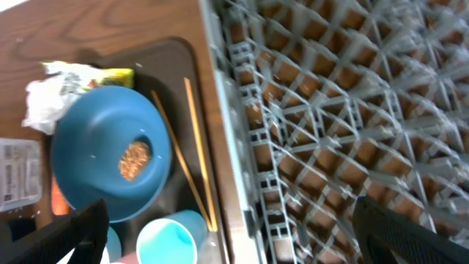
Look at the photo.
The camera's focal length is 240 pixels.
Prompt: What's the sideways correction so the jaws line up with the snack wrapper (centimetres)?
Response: left 30.9

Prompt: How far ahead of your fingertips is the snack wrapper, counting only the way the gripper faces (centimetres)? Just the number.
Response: 32.3

